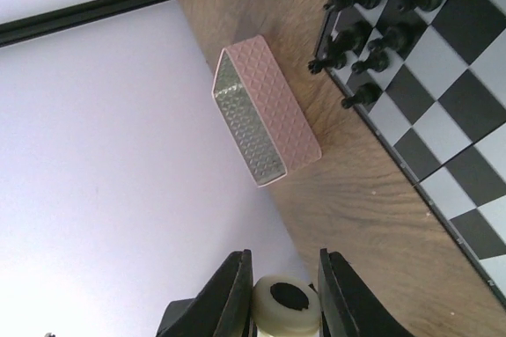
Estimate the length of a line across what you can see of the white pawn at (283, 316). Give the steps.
Real size ≈ 1.7 cm
Edges: (253, 316), (320, 316)
Apparent size = 320 - 253 = 67 px
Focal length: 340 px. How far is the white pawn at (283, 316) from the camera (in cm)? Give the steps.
Depth = focal length * real size / apparent size = 340 * 1.7 / 67 = 8.6 cm
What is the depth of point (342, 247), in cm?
48.1
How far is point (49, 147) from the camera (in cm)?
65.7
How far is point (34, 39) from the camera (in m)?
0.676
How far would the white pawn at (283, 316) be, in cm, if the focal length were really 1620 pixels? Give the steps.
Depth = focal length * real size / apparent size = 1620 * 1.7 / 67 = 41.1 cm
